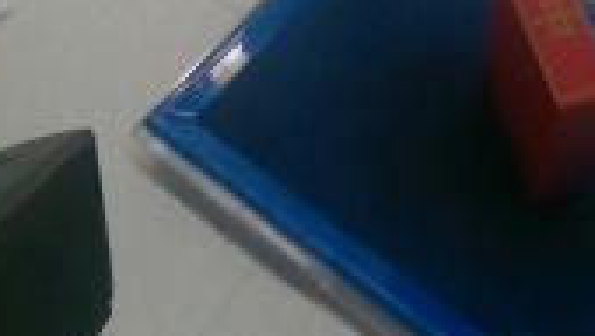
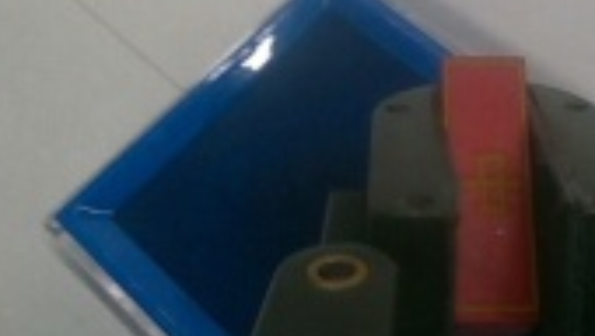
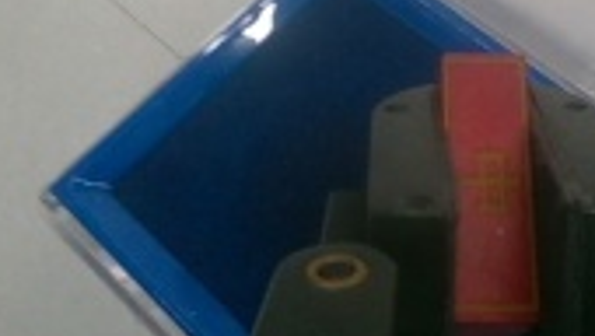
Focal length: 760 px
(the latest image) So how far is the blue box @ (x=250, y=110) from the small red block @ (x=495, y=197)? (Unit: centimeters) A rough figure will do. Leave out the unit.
8
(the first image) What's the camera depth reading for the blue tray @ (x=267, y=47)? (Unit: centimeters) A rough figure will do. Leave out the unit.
17
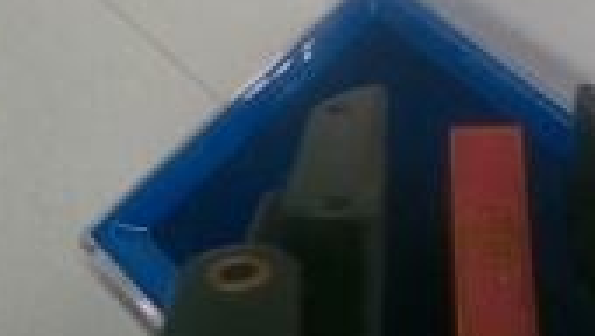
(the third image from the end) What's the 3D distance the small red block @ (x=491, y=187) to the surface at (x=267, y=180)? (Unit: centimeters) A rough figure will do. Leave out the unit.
7
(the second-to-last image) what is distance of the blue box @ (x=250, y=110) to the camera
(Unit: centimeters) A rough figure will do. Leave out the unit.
16
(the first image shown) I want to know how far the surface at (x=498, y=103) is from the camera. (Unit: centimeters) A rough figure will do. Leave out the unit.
15
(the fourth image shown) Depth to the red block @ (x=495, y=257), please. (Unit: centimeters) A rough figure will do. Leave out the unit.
9
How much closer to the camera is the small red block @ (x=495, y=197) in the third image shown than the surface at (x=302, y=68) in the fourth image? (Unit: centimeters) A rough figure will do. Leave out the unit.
7
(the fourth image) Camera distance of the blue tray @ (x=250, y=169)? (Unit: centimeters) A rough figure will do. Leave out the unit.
16
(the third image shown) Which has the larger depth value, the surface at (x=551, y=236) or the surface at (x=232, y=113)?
surface at (x=232, y=113)
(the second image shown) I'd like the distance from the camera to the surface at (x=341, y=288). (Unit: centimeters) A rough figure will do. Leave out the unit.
7
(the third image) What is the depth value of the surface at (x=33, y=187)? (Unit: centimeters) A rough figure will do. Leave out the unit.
18
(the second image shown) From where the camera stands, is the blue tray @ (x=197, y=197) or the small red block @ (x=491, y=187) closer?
small red block
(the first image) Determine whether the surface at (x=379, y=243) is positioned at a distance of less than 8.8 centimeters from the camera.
No.
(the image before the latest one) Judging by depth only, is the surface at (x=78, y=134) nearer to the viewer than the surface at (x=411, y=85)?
No.
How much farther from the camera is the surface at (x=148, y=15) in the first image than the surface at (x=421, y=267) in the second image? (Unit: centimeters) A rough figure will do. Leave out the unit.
12
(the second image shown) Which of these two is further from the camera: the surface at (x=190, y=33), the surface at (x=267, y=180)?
surface at (x=190, y=33)
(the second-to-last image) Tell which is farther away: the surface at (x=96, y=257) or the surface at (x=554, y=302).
surface at (x=96, y=257)
